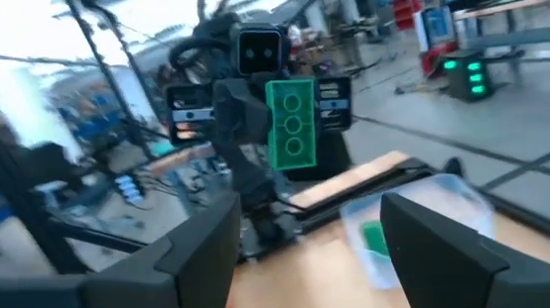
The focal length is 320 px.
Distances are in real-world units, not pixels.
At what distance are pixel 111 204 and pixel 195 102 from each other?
3741mm

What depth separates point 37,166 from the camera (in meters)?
2.713

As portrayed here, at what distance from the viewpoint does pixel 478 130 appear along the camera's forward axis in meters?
2.568

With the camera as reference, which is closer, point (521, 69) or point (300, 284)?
point (300, 284)

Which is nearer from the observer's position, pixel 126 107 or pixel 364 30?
pixel 126 107

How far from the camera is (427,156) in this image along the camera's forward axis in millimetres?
2478

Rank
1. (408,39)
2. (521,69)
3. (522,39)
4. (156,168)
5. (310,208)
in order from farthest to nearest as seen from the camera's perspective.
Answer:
(408,39)
(521,69)
(522,39)
(156,168)
(310,208)

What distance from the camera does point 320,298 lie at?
49.2cm

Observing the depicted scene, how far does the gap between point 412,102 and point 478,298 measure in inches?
164.63

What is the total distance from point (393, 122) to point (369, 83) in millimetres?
1849

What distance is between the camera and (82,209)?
2869 millimetres

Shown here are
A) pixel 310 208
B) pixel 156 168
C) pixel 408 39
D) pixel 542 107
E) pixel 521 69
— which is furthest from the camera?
pixel 408 39

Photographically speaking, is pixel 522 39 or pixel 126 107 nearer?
pixel 126 107

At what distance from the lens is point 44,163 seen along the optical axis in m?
2.750

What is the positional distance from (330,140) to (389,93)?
244.2cm

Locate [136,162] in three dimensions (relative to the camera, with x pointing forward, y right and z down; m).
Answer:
(1.875, -0.797, 0.051)

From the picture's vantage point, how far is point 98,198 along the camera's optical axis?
3.038 meters

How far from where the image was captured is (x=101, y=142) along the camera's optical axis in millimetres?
1874

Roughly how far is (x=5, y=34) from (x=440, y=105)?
190.45 inches

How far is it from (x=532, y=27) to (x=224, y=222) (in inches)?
165.48

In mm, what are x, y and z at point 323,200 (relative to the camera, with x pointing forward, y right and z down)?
(725, 110, 105)

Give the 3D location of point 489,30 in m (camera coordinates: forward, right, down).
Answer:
(3.472, 2.418, -1.394)

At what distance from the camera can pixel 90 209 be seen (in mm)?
3076
